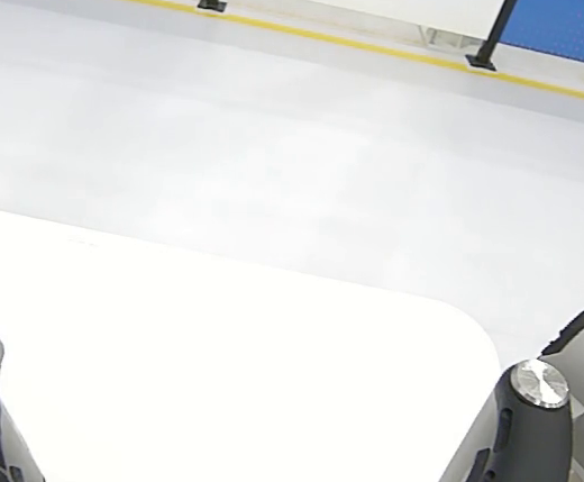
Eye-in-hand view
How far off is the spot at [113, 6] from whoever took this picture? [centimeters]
~228.3 cm
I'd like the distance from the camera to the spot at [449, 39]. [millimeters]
~2635 mm
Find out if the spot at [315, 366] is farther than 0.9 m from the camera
no
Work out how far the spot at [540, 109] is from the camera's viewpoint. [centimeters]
~241.9 cm
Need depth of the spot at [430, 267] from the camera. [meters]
~1.561 m
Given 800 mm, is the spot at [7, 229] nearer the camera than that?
yes
